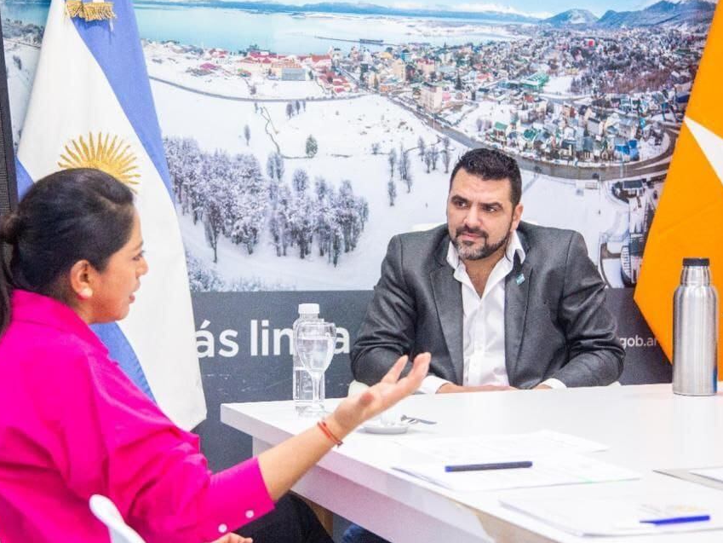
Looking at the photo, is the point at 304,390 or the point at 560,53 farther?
the point at 560,53

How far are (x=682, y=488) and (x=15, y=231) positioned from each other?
1.06m

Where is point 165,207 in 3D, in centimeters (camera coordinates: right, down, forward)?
(-61, -20, 325)

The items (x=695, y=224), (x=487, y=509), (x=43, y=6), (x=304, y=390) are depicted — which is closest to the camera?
(x=487, y=509)

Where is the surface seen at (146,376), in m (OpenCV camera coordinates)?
(-0.66, 0.32, 3.21)

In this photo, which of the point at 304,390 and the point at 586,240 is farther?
the point at 586,240

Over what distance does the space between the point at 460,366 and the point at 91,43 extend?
149cm

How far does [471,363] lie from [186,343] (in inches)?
35.4

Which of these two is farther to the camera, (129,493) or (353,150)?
(353,150)

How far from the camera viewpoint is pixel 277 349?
3.64 m

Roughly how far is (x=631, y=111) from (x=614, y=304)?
733 millimetres

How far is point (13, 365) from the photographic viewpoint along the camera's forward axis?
4.81ft

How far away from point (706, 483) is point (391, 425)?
0.62 m

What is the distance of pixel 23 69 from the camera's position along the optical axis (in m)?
3.22

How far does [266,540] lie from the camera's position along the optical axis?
208cm

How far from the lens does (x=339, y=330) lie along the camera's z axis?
3.71m

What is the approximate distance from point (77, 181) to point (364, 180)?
211 centimetres

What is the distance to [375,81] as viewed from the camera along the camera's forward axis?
3686 millimetres

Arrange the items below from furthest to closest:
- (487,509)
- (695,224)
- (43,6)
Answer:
1. (695,224)
2. (43,6)
3. (487,509)

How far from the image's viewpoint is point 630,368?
4.06 metres

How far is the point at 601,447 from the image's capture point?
5.85 ft

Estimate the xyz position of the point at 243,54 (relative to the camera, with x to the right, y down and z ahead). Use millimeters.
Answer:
(-396, -724, 3510)

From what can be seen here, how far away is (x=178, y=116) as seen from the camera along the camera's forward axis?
3.43 m
